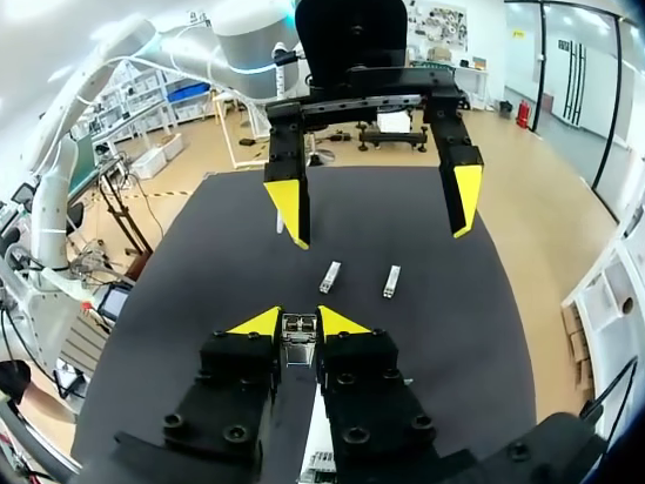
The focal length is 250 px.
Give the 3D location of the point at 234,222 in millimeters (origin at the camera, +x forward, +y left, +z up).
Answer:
(488, 181, 38)

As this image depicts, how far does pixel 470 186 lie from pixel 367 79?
9.2 centimetres

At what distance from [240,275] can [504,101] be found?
4.90 metres

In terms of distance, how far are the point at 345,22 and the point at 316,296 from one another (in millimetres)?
334

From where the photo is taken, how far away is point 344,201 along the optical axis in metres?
0.51

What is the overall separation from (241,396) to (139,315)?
0.41 m

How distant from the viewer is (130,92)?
89.63 inches

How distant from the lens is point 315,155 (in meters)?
2.18

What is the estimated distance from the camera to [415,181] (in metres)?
0.54

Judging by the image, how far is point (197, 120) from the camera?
3639 millimetres

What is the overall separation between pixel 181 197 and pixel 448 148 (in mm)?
2333

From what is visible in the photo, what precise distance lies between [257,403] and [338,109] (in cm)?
17.1

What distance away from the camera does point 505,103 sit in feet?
9.56

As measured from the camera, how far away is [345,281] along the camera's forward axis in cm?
37.7

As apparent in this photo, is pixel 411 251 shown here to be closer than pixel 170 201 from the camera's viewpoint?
Yes

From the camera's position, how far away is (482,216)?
151.0 centimetres

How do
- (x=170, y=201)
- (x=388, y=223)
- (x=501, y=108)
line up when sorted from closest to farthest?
1. (x=388, y=223)
2. (x=170, y=201)
3. (x=501, y=108)

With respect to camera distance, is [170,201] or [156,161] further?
[156,161]

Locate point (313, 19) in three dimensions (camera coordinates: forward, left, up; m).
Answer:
(0.093, 0.003, 0.119)

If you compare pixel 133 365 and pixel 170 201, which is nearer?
pixel 133 365

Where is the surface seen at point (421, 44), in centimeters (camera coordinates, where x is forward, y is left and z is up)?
(282.5, -168.5, 314.2)

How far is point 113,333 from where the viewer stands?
1.000 feet

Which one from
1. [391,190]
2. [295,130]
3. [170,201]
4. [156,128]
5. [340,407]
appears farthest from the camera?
[156,128]
